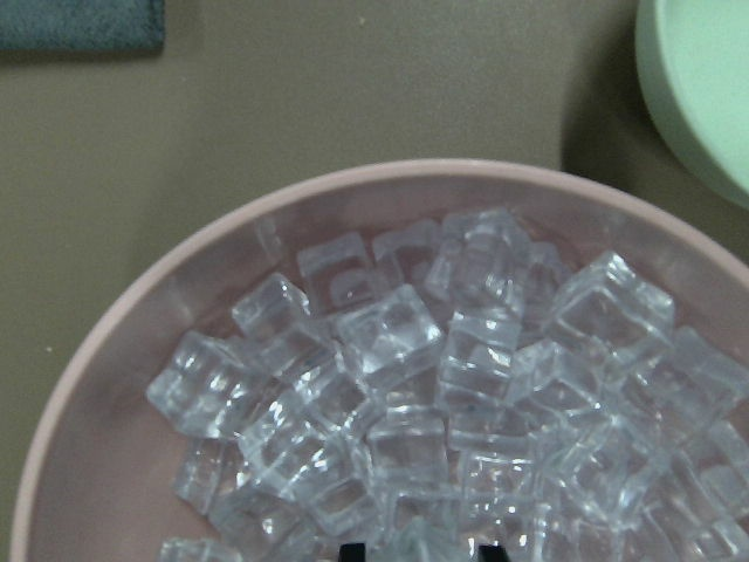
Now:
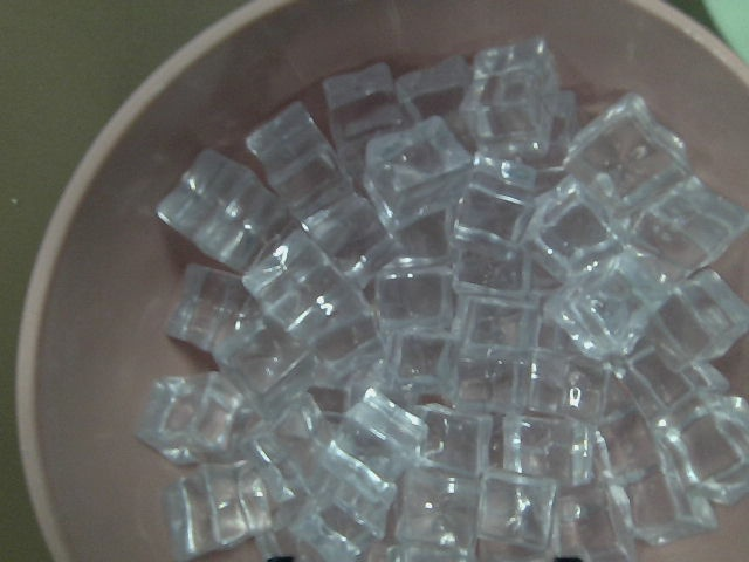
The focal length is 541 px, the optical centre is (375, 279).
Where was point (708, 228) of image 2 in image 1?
[709, 387]
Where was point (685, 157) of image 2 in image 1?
[674, 315]
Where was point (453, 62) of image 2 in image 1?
[421, 232]
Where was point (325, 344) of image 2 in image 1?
[325, 500]
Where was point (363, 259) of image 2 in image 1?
[354, 414]
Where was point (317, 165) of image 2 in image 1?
[298, 336]
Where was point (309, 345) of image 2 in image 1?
[309, 502]
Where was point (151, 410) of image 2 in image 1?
out of view
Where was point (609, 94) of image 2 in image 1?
[585, 254]
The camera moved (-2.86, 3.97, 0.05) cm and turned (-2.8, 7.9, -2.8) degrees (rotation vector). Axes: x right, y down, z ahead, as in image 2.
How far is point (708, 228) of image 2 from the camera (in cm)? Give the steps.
Same point in image 1: (709, 387)
Lens distortion: small
Without the rotation = (709, 387) rotated by (2.8, -7.9, 2.8) degrees = (607, 366)
Parallax in y = 366 - 228 = 138 px
Pixels from centre = 366 - 279 = 87 px
Depth = (focal length × move down - pixels from centre × move ahead) / parallax = (541 × 3.97 - 87 × 0.05) / 138 = (2147.77 - 4.35) / 138 = 2143.42 / 138 = 15.5 cm
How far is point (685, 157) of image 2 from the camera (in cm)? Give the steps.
Same point in image 1: (674, 315)
Lens distortion: small
Without the rotation = (674, 315) rotated by (2.8, -7.9, 2.8) degrees = (581, 299)
Parallax in y = 299 - 157 = 142 px
Pixels from centre = 299 - 279 = 20 px
Depth = (focal length × move down - pixels from centre × move ahead) / parallax = (541 × 3.97 - 20 × 0.05) / 142 = (2147.77 - 1) / 142 = 2146.77 / 142 = 15.1 cm
